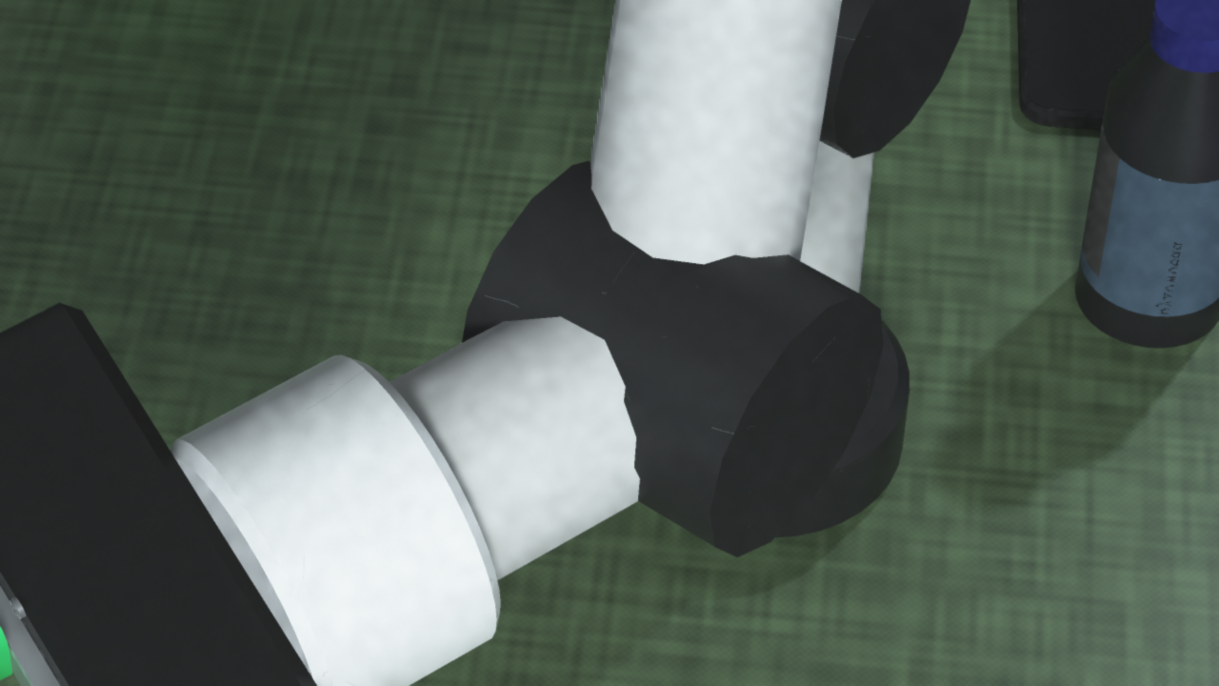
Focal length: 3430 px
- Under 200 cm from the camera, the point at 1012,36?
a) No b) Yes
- b
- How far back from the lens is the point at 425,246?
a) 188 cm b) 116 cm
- b
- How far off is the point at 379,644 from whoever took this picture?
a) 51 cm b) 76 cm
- b
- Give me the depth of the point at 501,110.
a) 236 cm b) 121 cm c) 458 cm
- b
